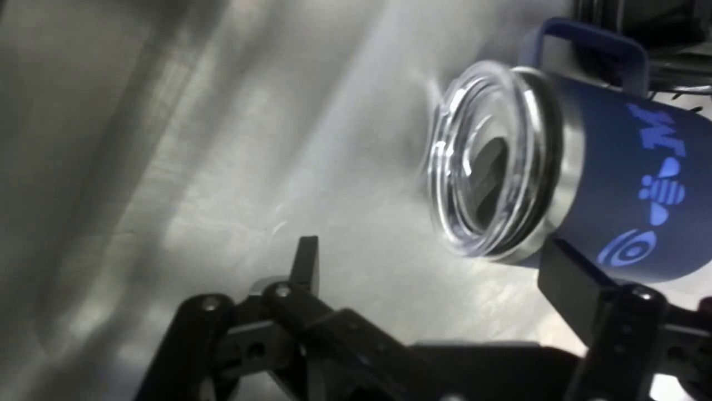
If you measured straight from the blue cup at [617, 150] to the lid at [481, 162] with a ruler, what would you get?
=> About 0.053 metres.
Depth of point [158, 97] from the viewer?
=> About 0.194 metres.
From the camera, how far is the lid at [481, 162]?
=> About 0.188 metres.
